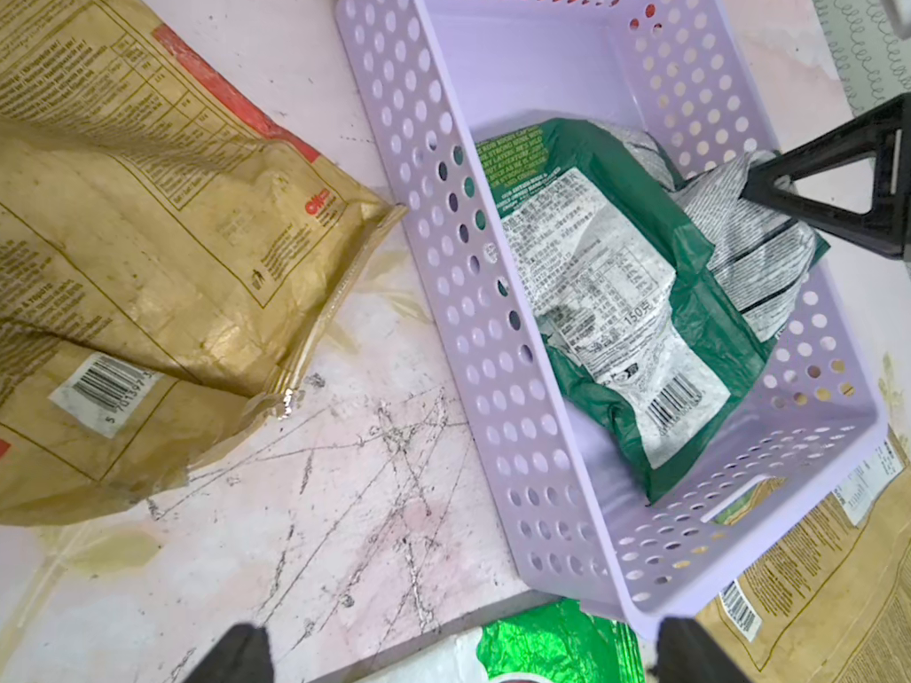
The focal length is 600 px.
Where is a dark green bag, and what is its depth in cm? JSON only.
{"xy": [655, 350], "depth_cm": 33.8}
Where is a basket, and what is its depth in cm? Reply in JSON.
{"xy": [524, 3], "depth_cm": 40.5}
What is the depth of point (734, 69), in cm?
40.9
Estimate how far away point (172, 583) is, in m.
0.229
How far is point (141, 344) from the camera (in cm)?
22.4
